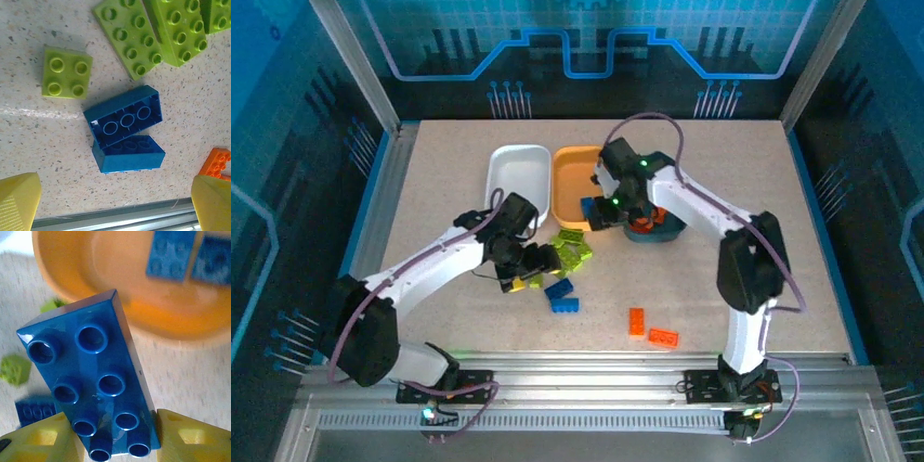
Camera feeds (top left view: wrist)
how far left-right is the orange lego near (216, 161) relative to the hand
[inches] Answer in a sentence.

The sideways correction needed to align the end effector with the orange lego near (216, 161) is 5.7 inches to the right.

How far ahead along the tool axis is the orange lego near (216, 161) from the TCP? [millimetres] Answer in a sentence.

The fingertips would draw level with the orange lego near (216, 161) after a forward move of 141 millimetres.

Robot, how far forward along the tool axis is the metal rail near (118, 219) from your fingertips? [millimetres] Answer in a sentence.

Counting only the direction the gripper points, the metal rail near (118, 219) is ahead of the jaw tips by 102 millimetres.

